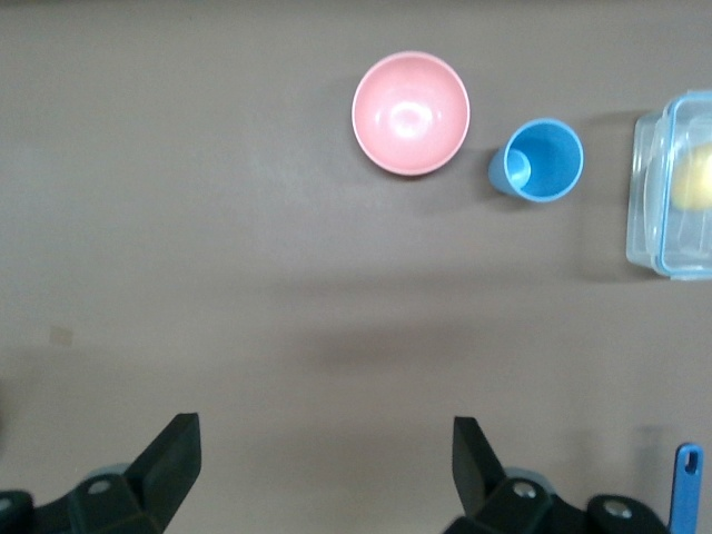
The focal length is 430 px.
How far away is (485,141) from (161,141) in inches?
16.35

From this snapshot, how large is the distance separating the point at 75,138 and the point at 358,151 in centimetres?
36.6

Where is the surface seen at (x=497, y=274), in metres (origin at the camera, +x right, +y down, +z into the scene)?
(0.184, 0.007, 0.569)

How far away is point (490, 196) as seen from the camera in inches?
21.94

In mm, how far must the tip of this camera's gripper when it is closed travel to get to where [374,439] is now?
469

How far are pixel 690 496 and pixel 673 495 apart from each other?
0.016m

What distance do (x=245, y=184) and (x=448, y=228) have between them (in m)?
0.270

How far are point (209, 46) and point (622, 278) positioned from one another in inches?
24.19

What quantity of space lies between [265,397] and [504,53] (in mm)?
547

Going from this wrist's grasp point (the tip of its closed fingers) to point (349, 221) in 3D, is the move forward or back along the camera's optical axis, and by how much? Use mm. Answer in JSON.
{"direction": "forward", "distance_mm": 397}

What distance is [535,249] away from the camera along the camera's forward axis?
565mm

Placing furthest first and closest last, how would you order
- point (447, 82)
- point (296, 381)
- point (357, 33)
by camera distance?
point (296, 381) → point (357, 33) → point (447, 82)

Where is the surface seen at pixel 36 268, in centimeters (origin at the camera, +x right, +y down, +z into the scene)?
(-43.1, 0.0, 57.0)

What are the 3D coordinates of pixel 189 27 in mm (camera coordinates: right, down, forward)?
(-212, -303, 534)

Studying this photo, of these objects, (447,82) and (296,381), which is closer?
(447,82)

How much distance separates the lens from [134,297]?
1.883ft

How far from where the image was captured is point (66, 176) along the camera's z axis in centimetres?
55.6

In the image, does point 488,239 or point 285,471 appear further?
point 285,471

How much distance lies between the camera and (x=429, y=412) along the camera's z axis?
0.592 metres

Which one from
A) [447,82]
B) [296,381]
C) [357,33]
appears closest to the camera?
[447,82]

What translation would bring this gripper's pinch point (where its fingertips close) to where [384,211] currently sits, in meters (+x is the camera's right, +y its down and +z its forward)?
(0.044, -0.134, 0.396)

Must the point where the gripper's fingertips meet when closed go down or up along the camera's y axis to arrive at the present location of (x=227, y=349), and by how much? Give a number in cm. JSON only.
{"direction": "down", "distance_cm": 5.0}

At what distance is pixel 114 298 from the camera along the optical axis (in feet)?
1.884

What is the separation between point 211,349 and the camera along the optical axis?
582mm

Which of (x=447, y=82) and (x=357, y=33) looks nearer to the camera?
(x=447, y=82)

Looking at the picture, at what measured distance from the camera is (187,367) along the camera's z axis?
58.5cm

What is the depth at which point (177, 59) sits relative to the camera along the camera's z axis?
53.8 cm
